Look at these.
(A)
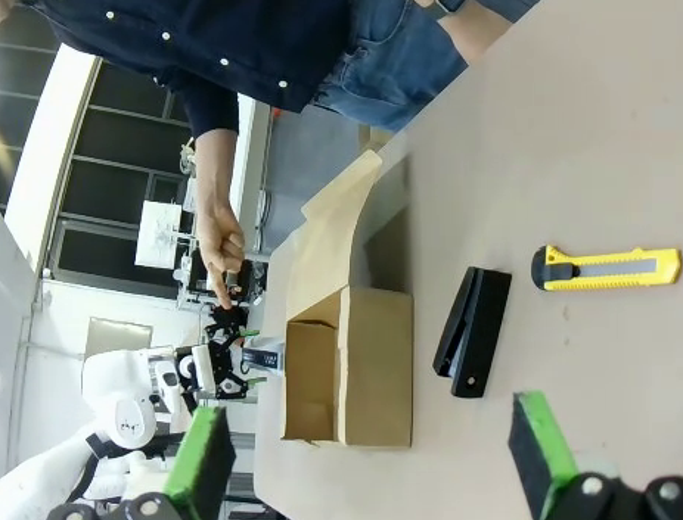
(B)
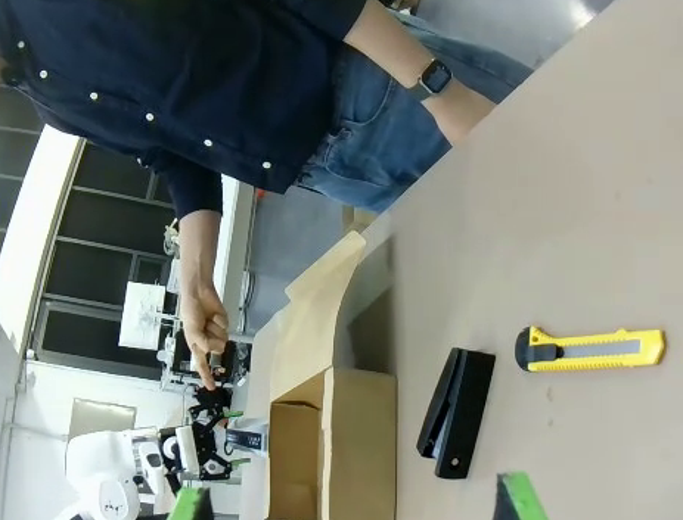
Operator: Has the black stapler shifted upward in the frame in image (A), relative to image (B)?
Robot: yes
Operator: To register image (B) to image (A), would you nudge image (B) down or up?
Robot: up
